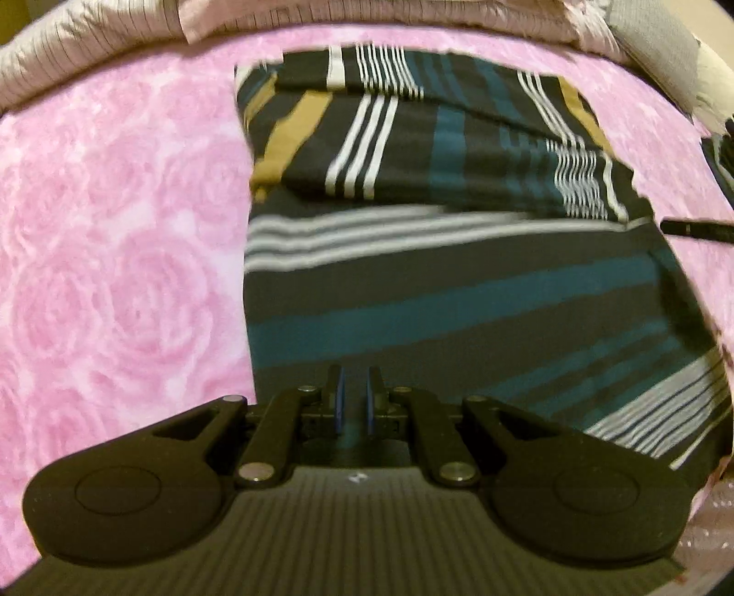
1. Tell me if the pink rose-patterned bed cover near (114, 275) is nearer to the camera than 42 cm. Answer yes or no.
yes
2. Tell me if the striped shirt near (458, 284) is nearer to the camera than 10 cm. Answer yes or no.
no
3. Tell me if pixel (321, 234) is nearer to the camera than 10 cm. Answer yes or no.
no
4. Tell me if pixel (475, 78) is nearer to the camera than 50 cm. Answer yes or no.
yes
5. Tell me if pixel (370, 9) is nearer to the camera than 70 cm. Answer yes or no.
yes
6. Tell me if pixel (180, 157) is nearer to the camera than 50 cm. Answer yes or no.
yes
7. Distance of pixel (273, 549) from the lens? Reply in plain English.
It's about 4.2 cm away.
